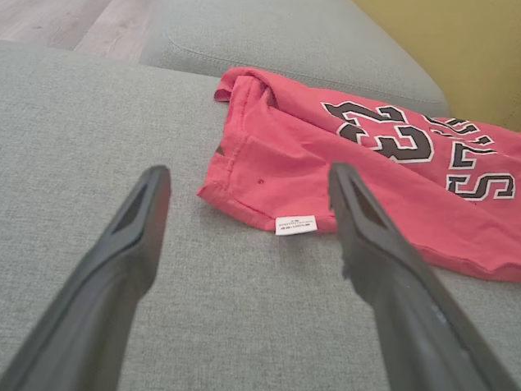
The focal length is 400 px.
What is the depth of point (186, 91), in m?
0.421
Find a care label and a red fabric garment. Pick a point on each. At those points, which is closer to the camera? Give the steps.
Care label: at (292, 225), depth ≈ 25.2 cm
Red fabric garment: at (500, 203), depth ≈ 32.9 cm
Comparison: 25.2 < 32.9
Answer: care label
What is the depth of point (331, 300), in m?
0.238
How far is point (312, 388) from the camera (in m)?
0.197
